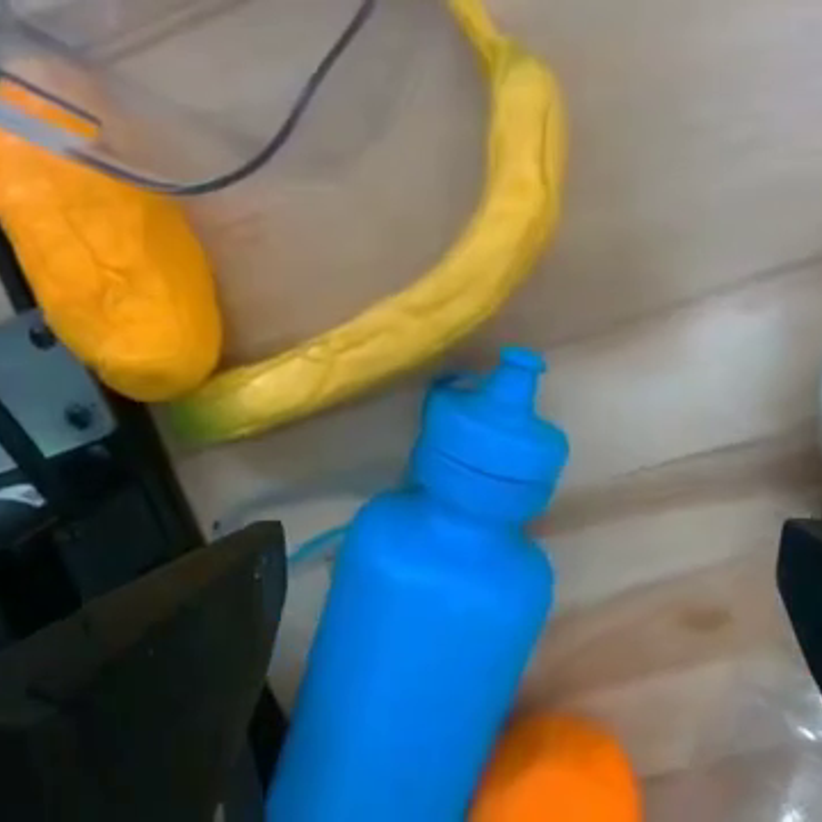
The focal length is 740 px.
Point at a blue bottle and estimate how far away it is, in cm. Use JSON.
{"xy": [428, 617], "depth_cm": 22.7}
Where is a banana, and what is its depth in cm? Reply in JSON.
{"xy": [416, 288], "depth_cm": 23.7}
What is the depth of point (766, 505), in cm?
27.5
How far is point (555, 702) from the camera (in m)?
0.30
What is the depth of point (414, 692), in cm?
23.3
